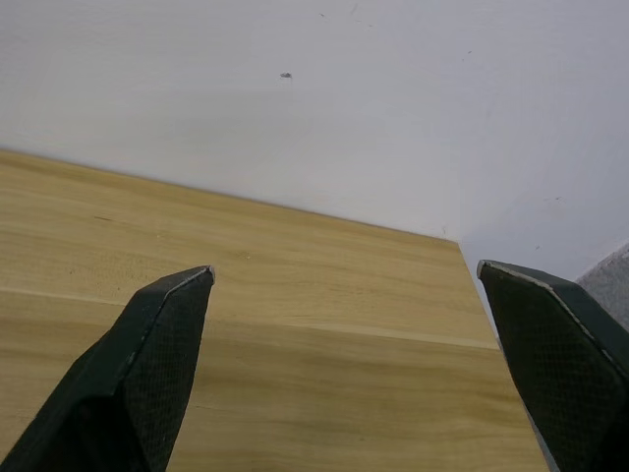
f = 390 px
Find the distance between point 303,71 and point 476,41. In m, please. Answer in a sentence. The real-world distance between point 303,71 and point 476,41 is approximately 0.082 meters.
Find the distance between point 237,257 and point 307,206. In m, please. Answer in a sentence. The real-world distance between point 237,257 and point 307,206 is approximately 0.065 meters.
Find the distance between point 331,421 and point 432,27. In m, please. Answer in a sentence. The real-world distance between point 331,421 and point 432,27 is approximately 0.185 meters.
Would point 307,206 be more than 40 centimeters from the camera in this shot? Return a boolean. false
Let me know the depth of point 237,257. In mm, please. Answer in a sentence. Measured from the camera, point 237,257 is 215 millimeters away.
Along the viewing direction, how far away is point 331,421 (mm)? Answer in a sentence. From the lens, point 331,421 is about 175 millimeters away.
